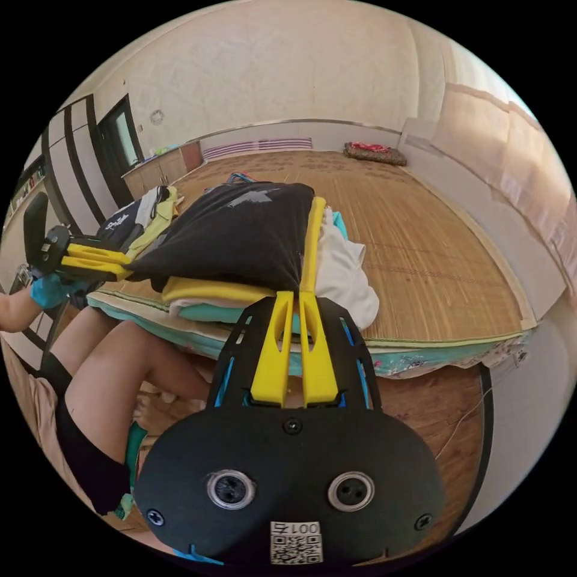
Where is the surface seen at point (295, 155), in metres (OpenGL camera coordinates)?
(0.043, 1.246, -1.223)

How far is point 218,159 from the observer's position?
1.48 metres

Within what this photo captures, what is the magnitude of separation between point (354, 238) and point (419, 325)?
0.26 meters

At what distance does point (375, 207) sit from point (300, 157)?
41.43 inches

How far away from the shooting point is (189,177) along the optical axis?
116.3 centimetres

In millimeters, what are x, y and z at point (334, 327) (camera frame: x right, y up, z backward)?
(23, -18, -87)

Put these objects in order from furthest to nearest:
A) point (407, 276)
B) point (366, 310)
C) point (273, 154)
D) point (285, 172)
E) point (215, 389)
point (273, 154) > point (285, 172) > point (407, 276) > point (366, 310) > point (215, 389)

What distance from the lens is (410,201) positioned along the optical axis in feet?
1.90

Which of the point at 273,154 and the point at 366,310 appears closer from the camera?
the point at 366,310

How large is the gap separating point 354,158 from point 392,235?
4.213 ft

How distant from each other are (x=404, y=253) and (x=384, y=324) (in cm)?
22.6

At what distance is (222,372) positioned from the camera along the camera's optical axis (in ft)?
0.21

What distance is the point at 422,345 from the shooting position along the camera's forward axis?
233 mm

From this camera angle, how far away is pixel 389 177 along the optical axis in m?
0.80

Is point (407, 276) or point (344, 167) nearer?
point (407, 276)

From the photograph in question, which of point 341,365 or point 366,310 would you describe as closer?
point 341,365

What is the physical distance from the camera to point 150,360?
0.28m

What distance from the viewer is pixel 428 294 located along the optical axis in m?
0.29

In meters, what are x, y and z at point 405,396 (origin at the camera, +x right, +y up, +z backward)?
(0.524, -0.471, -0.572)

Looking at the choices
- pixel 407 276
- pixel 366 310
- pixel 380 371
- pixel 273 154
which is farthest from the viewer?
pixel 273 154

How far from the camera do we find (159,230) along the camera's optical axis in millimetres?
499

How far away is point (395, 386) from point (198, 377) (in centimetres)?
79.7

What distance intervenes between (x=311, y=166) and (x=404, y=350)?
1.17m
